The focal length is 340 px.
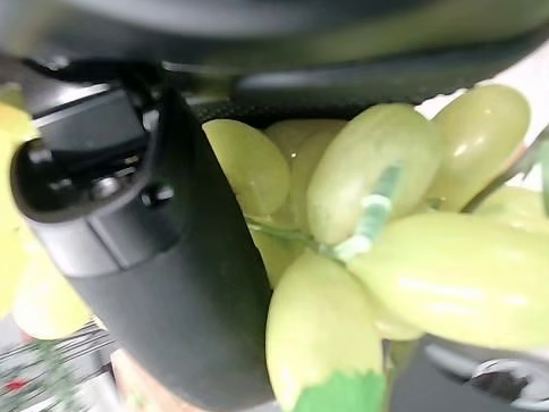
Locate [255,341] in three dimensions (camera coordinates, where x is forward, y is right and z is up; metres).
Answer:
(0.068, -0.004, -0.028)

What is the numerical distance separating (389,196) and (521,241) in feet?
0.077

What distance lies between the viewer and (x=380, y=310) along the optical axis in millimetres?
69

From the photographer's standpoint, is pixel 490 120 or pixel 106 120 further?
pixel 490 120

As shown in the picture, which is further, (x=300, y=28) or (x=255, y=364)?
(x=255, y=364)

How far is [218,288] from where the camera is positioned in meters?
0.059

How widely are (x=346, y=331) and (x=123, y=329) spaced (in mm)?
41

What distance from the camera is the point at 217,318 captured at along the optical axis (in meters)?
0.061

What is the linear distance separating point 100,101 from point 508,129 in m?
0.081

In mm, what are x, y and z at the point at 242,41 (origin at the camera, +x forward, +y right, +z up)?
(46, -4, 21)

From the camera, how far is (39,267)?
0.084 m

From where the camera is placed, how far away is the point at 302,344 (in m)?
0.060

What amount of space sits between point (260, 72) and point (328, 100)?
0.050 ft

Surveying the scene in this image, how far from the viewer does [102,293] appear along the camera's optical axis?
0.054 metres

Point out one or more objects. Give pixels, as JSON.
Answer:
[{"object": "grapes", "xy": [458, 275]}]

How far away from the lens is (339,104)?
2.72 inches

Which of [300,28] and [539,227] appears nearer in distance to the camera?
[300,28]

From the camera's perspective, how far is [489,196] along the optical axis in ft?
0.264
